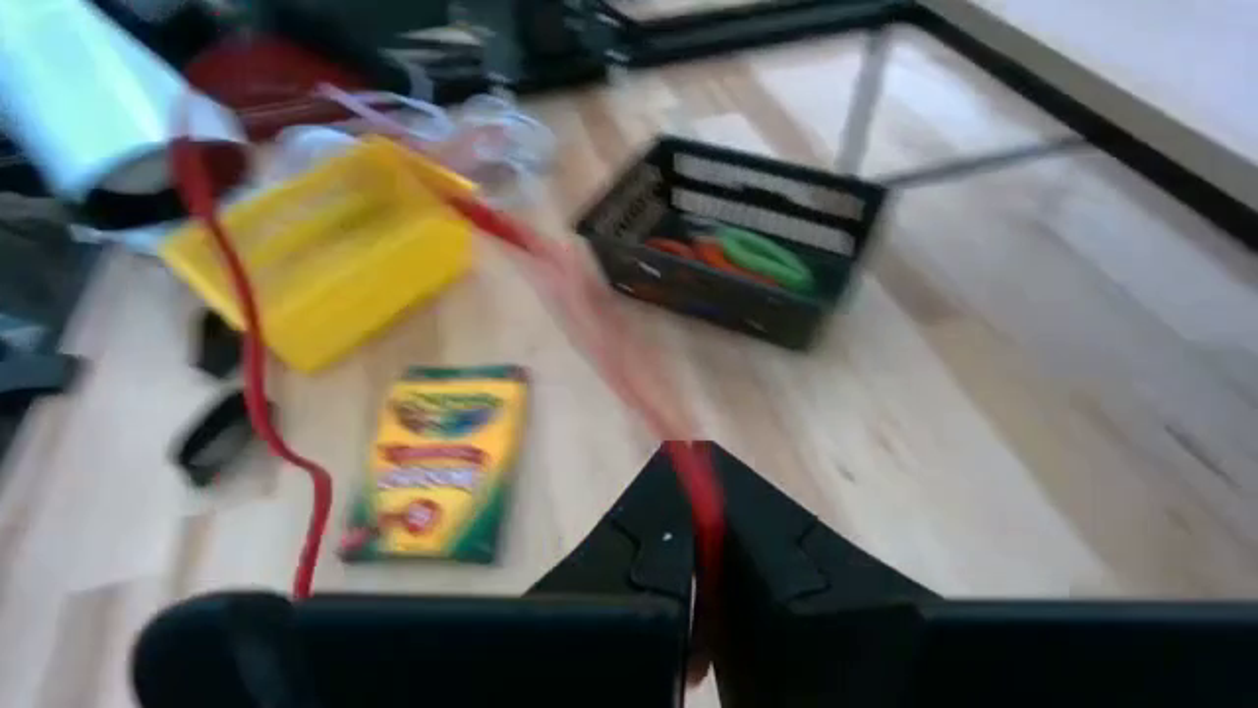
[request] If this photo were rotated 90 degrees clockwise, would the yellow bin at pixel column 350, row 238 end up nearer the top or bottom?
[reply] top
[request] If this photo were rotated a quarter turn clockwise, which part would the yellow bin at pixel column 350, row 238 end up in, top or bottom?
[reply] top
